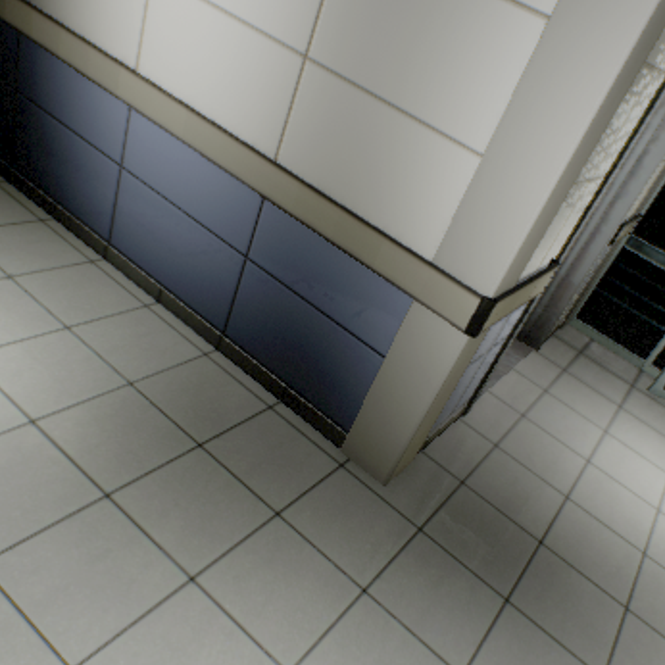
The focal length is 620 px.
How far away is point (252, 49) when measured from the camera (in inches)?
113

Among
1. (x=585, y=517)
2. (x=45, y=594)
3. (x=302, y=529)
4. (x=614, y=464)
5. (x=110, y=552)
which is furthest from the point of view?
(x=614, y=464)

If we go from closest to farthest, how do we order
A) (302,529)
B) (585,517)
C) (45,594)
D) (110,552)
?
(45,594) → (110,552) → (302,529) → (585,517)

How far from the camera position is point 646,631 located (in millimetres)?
2829

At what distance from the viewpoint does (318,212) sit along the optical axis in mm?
2831

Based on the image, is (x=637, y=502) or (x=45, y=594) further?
(x=637, y=502)

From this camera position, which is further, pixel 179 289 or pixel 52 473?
pixel 179 289

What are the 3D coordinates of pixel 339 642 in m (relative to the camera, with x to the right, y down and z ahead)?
(0.03, 1.19, 2.28)

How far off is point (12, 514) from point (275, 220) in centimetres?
169

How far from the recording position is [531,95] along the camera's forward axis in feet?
7.20

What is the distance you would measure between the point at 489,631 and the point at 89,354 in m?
2.30

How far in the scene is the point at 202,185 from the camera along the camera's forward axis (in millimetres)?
3278

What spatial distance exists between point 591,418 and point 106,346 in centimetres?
329

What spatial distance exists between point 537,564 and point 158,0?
333 centimetres

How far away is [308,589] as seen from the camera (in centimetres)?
243

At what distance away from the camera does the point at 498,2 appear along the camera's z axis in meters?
2.21

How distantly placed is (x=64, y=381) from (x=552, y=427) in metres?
2.99

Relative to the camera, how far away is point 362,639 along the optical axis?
2324 mm

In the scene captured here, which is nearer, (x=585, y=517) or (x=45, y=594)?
(x=45, y=594)

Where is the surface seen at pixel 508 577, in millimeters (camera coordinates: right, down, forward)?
(843, 1173, 2828)

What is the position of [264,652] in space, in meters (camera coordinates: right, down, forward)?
(-0.24, 1.15, 2.16)

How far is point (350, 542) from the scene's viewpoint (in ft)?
8.84

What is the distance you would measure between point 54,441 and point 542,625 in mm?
2284
